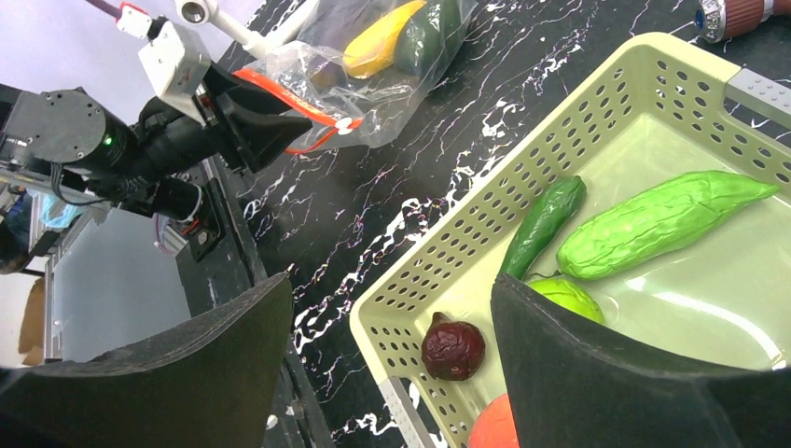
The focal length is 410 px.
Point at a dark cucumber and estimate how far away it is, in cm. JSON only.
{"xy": [562, 200], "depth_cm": 30.8}
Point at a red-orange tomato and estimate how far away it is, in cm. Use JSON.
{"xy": [492, 417], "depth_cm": 26.7}
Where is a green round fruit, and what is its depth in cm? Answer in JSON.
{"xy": [559, 289], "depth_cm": 26.8}
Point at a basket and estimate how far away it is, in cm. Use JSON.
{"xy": [641, 128], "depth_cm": 31.7}
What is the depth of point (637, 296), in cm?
28.7
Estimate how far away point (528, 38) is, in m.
0.403
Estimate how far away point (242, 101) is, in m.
0.417
